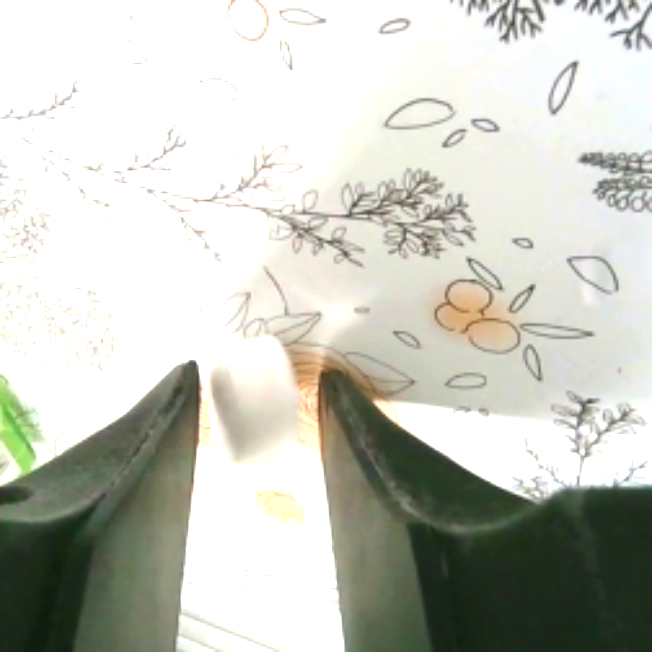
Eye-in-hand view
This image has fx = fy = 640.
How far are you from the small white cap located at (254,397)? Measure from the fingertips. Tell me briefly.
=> Around 4 millimetres to the small white cap located at (254,397).
